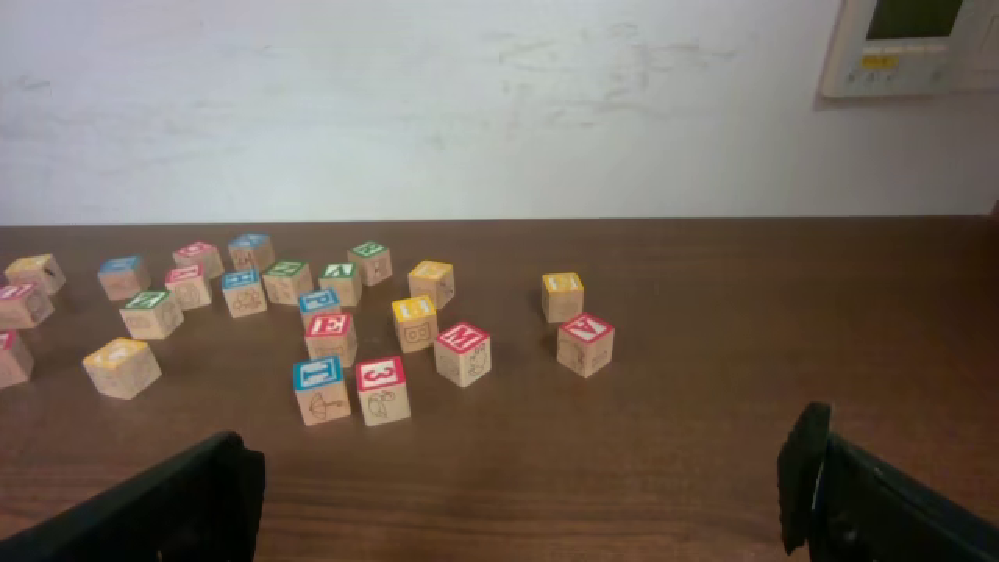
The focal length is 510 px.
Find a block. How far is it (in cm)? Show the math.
Position in the image: (383, 389)
Edge pixels: (376, 361), (388, 422)
Span in the image = sqrt((388 - 376)^2 + (422 - 361)^2) = 62 px
True span: about 4.1 cm
Distance = focal length * true span / span in the image = 510 * 4.1 / 62 = 33.7 cm
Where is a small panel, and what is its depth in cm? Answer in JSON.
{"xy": [904, 46], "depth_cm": 51.3}
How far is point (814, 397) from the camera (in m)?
0.345
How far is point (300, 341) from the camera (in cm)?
41.9
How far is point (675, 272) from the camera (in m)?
0.504
